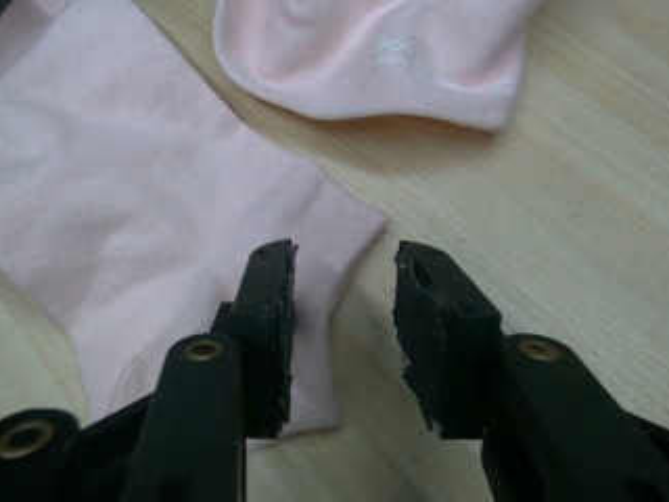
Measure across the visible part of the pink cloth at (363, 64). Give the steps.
True size: about 8.9 cm
Endpoints: (222, 64), (521, 64)
Size in the image = 521 - 222 = 299 px
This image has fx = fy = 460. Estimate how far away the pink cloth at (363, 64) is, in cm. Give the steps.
Distance from the camera = focal length * true size / size in the image = 460 * 8.9 / 299 = 13.7 cm
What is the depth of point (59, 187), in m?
0.131
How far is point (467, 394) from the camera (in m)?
0.075
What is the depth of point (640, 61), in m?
0.139
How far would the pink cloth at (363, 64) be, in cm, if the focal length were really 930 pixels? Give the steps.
Distance from the camera = focal length * true size / size in the image = 930 * 8.9 / 299 = 27.7 cm
